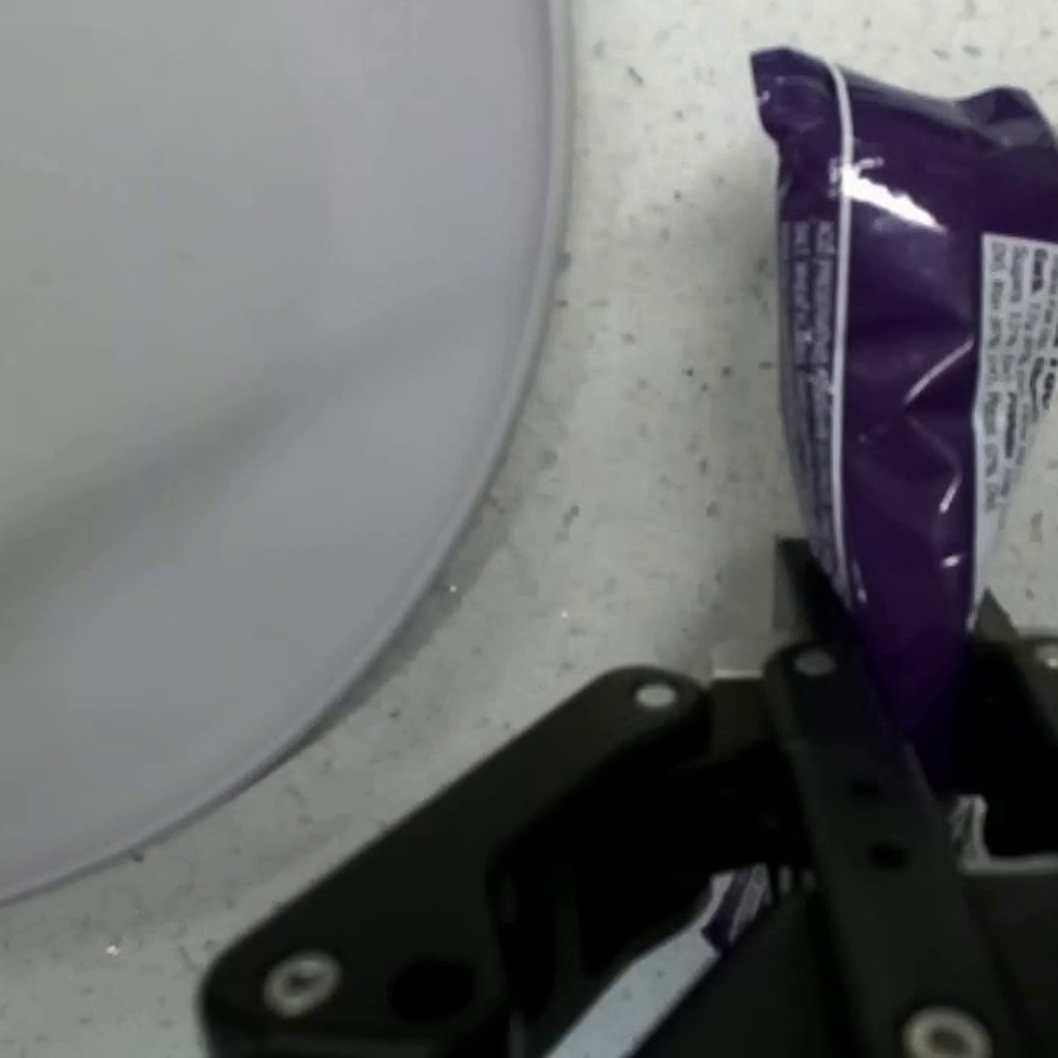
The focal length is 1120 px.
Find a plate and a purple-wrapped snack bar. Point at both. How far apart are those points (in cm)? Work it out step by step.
Plate: at (135, 261), depth: about 16.5 cm
Purple-wrapped snack bar: at (902, 304), depth: about 12.6 cm
Offset in the image plane: about 10.5 cm
Depth offset = 16.5 - 12.6 = 3.9 cm
Distance = sqrt(offset in the image plane^2 + depth offset^2) = sqrt(10.5^2 + 3.9^2) = 11.2 cm
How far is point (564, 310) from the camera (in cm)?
17.8
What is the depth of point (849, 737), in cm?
10.5
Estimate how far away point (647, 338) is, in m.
0.18
